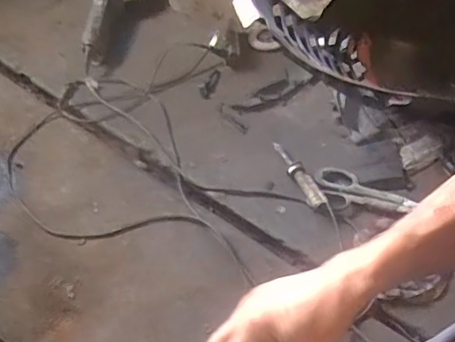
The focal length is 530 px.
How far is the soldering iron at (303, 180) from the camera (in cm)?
94.0
